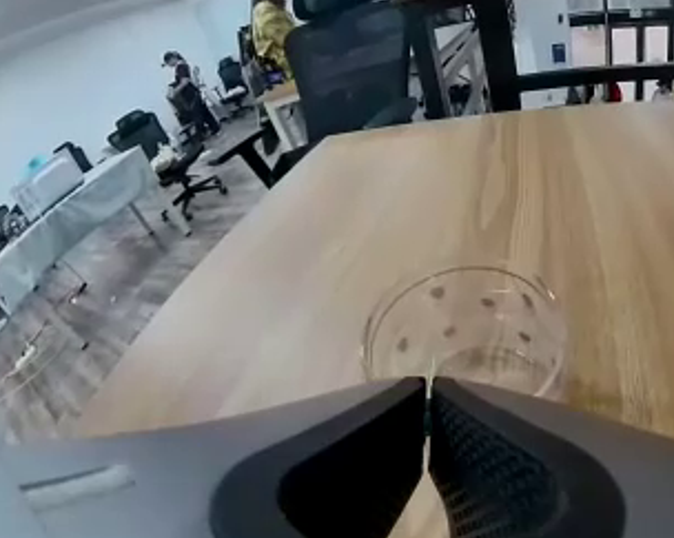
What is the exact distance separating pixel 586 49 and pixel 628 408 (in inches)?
318.39

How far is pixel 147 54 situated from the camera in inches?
194.74

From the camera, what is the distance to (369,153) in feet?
1.777

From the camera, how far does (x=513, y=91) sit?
51.9 centimetres

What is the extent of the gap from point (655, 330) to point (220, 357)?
1.182 ft

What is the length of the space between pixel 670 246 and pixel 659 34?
8635 mm

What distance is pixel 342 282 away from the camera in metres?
0.332

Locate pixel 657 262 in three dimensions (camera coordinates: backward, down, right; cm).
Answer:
(-18.2, 0.3, 24.2)

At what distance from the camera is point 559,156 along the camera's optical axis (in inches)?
12.93

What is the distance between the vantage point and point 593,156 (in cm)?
30.1

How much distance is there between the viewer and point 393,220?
37.3 cm

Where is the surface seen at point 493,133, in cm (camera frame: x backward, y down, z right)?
(-43.4, -20.3, 22.7)

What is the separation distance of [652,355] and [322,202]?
42.0cm

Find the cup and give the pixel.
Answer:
[468,326]

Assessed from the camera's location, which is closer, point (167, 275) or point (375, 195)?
point (375, 195)

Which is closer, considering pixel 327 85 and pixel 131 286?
pixel 327 85

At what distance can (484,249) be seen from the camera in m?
0.279

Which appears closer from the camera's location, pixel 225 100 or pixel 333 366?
pixel 333 366
